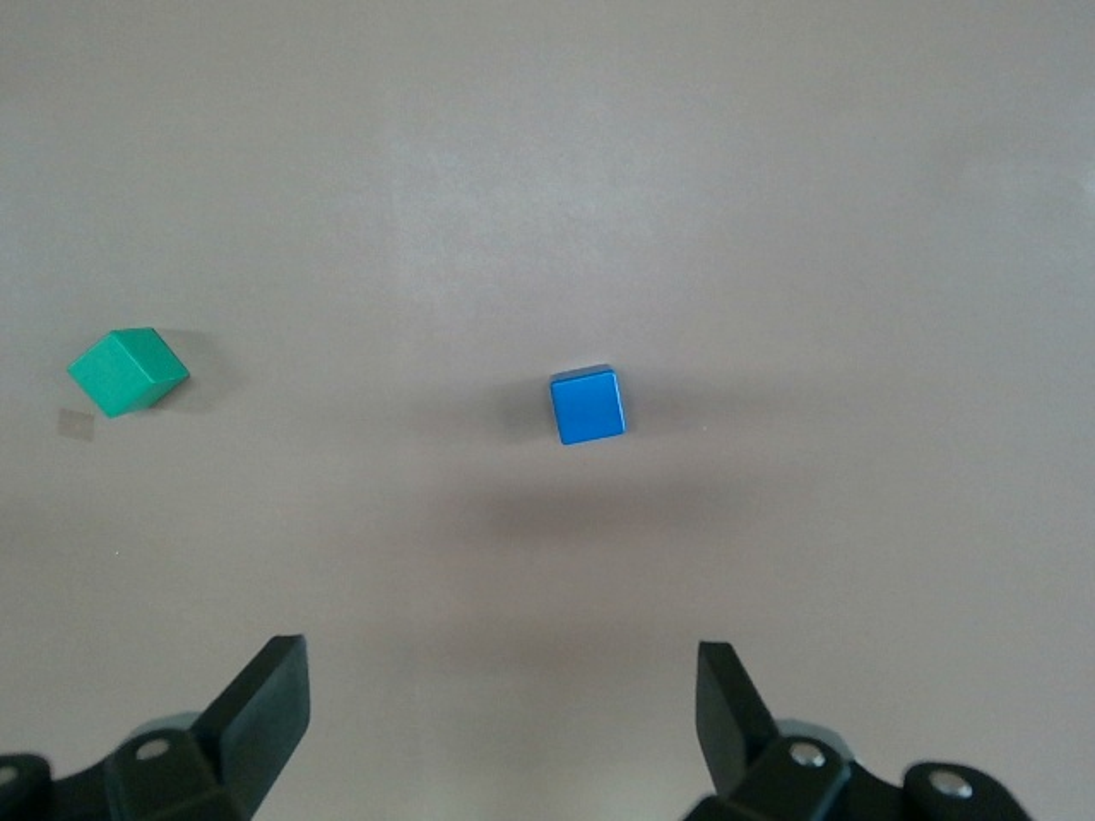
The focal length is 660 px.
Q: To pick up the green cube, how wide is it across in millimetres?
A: roughly 67 mm
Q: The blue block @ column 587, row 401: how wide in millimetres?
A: roughly 49 mm
